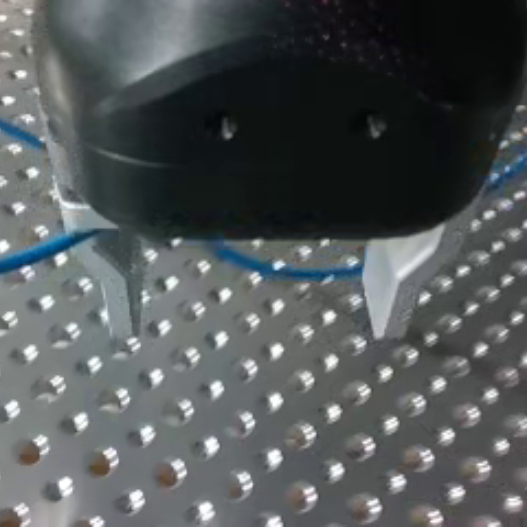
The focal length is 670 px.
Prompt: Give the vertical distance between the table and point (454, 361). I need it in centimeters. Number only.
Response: 0.0

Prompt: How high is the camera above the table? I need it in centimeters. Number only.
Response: 18.2

